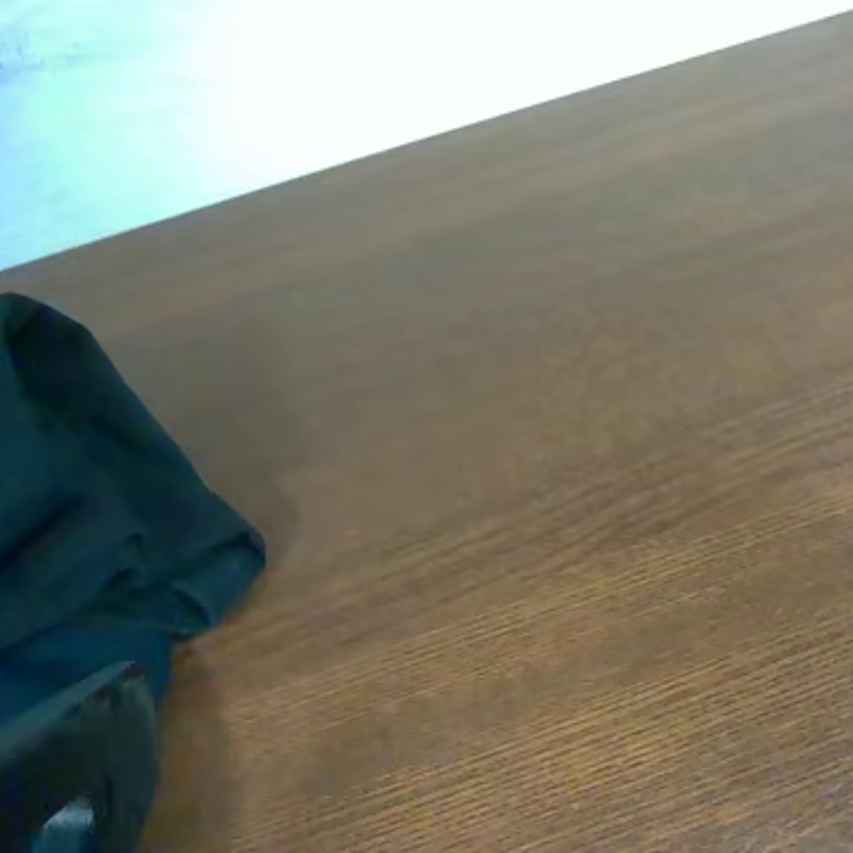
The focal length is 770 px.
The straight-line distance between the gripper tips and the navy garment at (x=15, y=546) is 10 in.
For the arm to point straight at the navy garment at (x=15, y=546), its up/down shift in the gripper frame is 3 in down.
